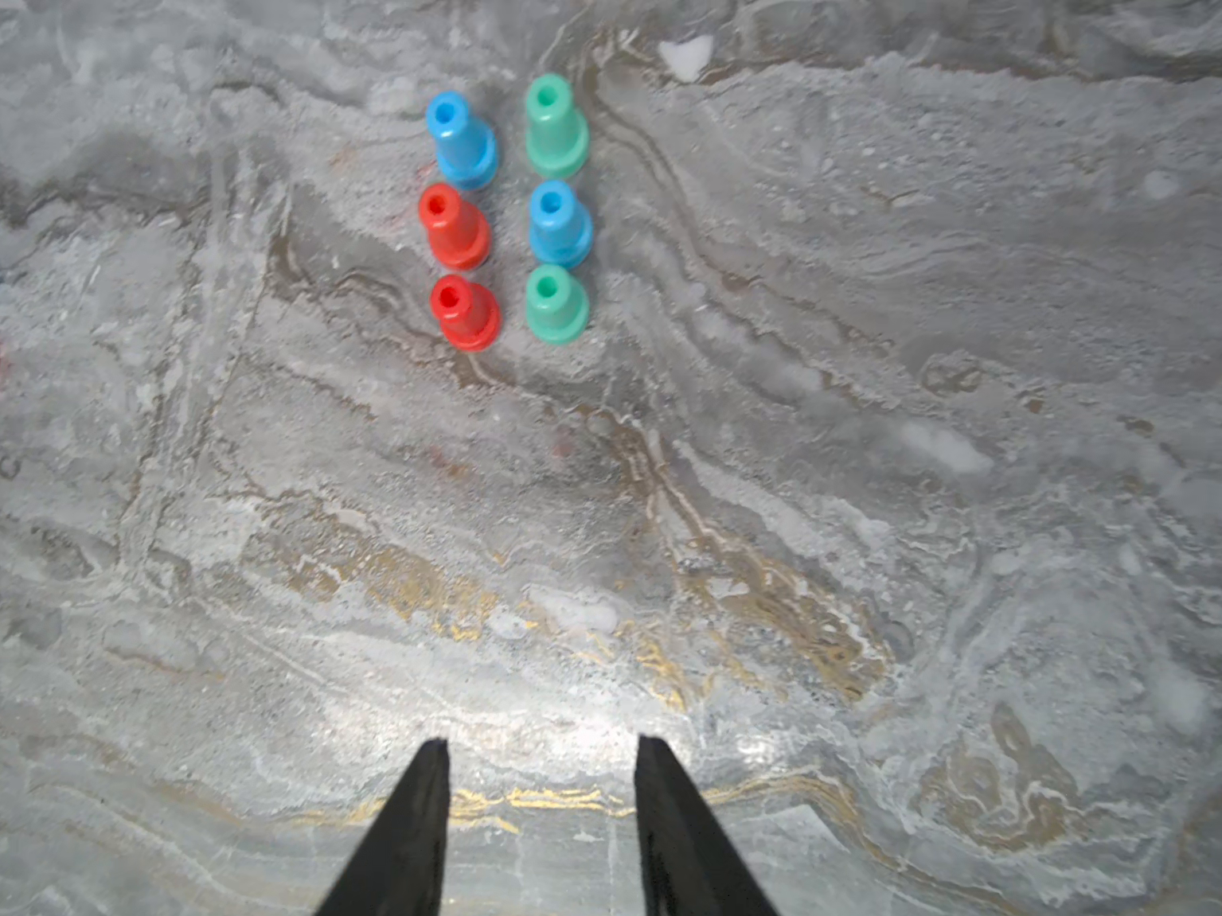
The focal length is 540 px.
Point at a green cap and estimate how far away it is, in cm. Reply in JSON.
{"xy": [556, 296], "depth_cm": 19.4}
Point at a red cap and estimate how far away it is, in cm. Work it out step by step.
Pixel: (455, 227)
Edge pixels: (428, 236), (483, 215)
Size in the image = √((483 − 428)² + (236 − 215)²) = 59 px
Actual size ≈ 2.4 cm
Distance from the camera = focal length × actual size ÷ size in the image = 540 × 2.4 ÷ 59 = 22.0 cm
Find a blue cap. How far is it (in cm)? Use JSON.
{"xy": [461, 134], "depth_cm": 20.4}
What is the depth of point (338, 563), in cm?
24.3
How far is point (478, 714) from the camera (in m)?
0.231
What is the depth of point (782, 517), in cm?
21.3
